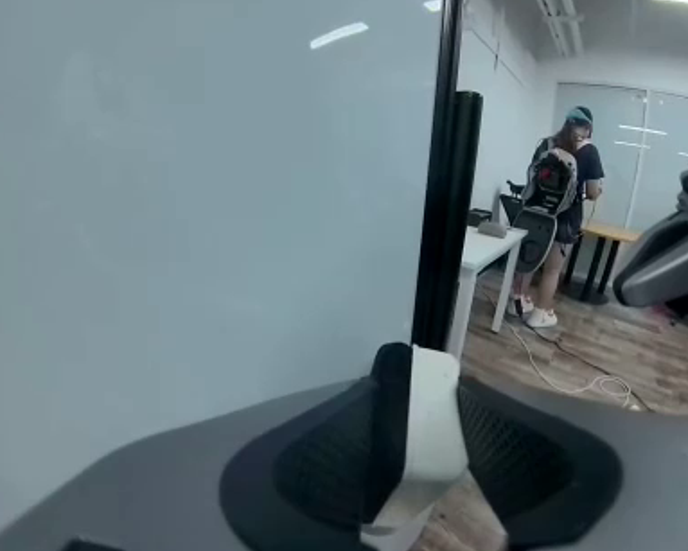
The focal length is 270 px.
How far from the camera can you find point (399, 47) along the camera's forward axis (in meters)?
0.105

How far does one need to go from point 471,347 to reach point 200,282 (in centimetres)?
178.6

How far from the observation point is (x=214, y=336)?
0.329 ft

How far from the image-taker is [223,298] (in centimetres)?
9.8

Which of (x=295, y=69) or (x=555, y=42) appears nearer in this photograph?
(x=295, y=69)

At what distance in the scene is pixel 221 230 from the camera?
0.090 metres

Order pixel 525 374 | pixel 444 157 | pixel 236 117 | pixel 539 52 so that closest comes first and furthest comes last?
1. pixel 236 117
2. pixel 444 157
3. pixel 525 374
4. pixel 539 52

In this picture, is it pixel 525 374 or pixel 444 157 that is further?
pixel 525 374

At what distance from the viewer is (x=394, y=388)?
103 millimetres

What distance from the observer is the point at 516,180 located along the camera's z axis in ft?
8.200

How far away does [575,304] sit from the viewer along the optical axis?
1959 millimetres

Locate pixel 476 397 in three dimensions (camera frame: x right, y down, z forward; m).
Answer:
(0.045, 0.045, 0.086)

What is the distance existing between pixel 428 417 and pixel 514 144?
10.021ft

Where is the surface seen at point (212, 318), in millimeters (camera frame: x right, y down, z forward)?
(-47, 16, 98)

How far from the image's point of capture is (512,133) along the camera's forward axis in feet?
7.009

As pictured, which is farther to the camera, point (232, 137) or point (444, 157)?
point (444, 157)

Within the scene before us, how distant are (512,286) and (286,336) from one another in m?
2.109

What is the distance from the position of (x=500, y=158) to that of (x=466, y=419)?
272.2 cm

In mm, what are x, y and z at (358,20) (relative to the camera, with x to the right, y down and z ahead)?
(0, -106, 87)

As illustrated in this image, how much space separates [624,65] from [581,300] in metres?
2.733

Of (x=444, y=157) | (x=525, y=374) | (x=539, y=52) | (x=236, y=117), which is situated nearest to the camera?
(x=236, y=117)

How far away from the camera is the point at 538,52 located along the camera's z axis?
200.8 cm

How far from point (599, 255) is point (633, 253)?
2826 millimetres
